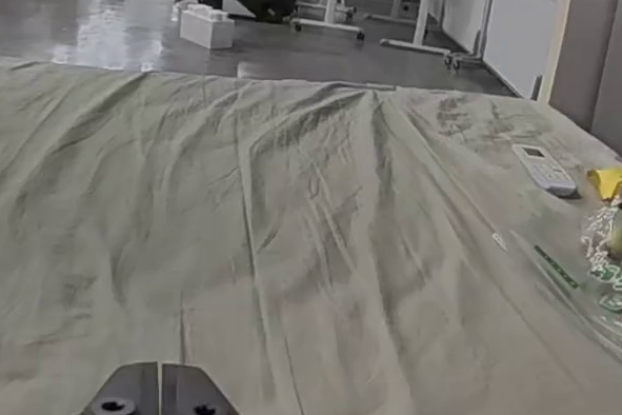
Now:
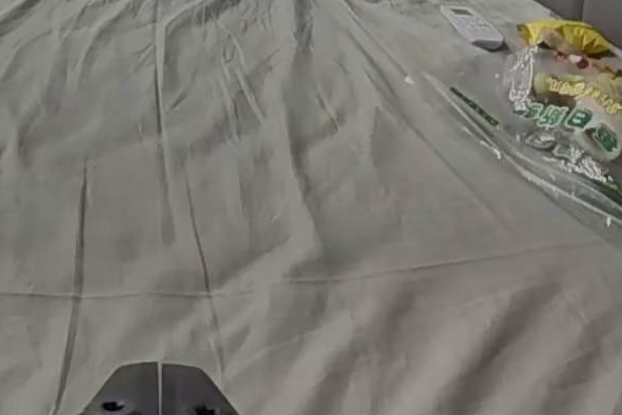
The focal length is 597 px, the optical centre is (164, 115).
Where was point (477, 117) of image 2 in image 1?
[557, 276]
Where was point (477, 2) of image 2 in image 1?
[546, 140]
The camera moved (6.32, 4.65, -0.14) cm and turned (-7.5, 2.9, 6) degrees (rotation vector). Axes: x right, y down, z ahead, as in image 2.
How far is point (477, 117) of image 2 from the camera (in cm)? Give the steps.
Match in image 1: (557, 276)
Lens distortion: too large to triangulate
Estimated depth ≈ 50.3 cm
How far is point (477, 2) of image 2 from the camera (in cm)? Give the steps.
Match in image 1: (546, 140)
Lens distortion: too large to triangulate
Estimated depth ≈ 83.0 cm
